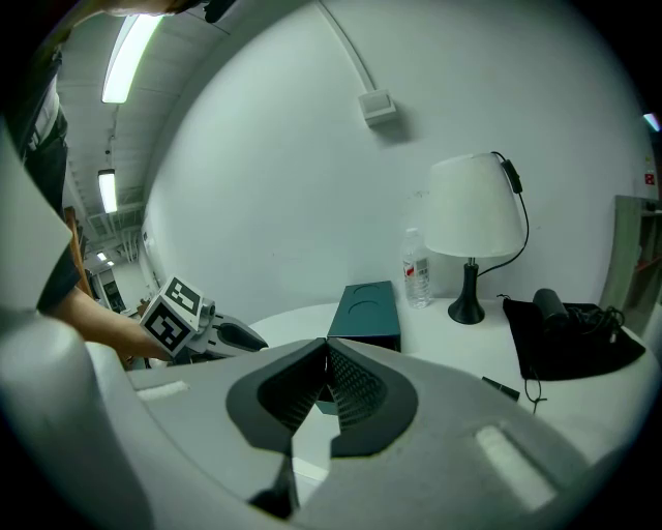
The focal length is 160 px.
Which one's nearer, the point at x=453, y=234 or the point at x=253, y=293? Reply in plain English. the point at x=453, y=234
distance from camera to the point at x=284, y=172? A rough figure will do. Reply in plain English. It's roughly 50 cm from the lens.
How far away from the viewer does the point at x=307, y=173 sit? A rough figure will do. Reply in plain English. Close to 47 cm.
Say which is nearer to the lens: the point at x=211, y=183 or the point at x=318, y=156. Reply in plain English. That's the point at x=318, y=156.
